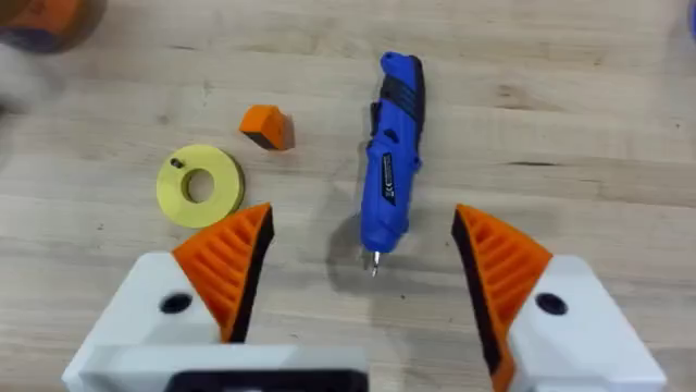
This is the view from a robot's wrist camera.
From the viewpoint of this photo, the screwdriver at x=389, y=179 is 39 centimetres away.
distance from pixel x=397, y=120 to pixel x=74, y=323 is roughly 41 centimetres
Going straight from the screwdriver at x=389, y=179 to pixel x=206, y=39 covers 27 centimetres.
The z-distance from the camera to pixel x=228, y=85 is 45 centimetres.
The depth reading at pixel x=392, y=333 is 42 centimetres.
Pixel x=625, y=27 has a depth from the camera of 44 centimetres.
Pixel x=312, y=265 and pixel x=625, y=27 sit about 43 centimetres from each other.
